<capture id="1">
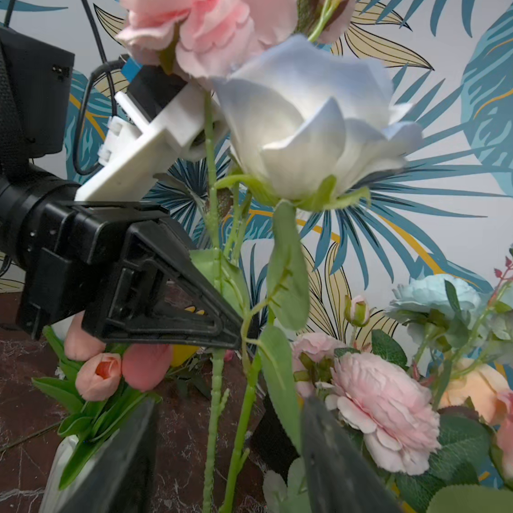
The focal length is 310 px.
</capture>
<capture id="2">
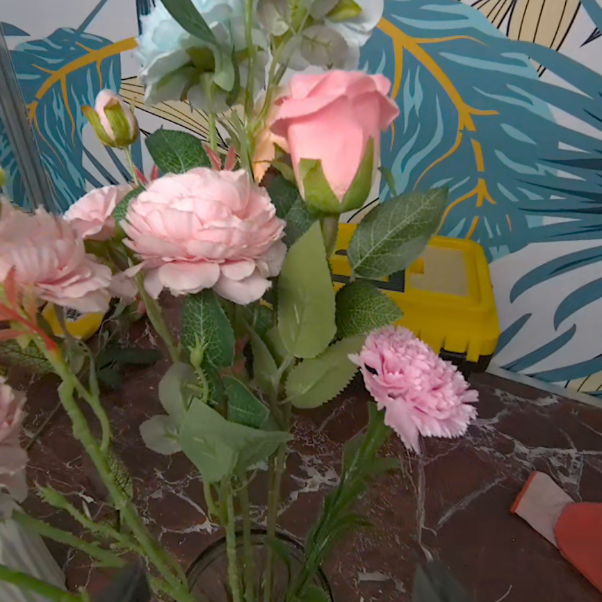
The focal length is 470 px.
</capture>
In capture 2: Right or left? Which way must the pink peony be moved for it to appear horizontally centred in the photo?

Right.

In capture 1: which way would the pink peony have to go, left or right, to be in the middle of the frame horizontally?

Left.

